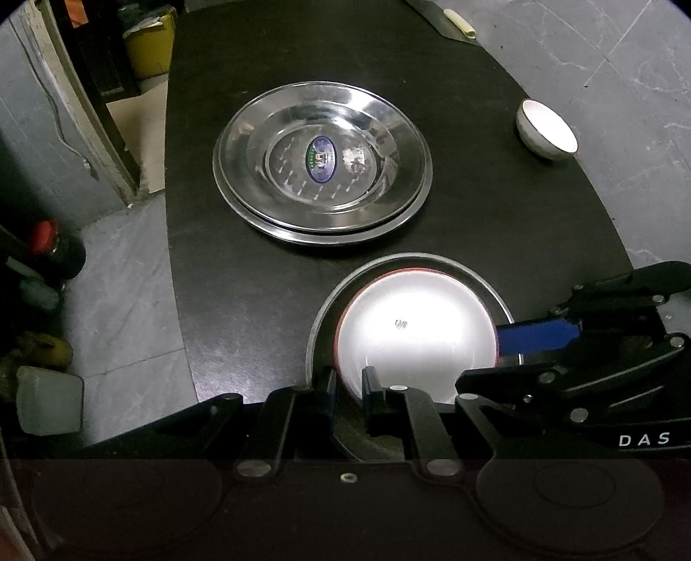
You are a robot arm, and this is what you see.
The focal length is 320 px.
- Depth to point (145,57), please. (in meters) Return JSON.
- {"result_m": 1.037}
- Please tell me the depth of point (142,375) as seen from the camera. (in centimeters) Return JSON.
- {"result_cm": 84.0}
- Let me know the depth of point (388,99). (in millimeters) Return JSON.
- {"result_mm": 299}
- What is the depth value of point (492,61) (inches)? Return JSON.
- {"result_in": 15.2}
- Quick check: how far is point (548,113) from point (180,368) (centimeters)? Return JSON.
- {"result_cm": 105.4}
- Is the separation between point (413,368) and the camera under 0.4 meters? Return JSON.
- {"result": true}
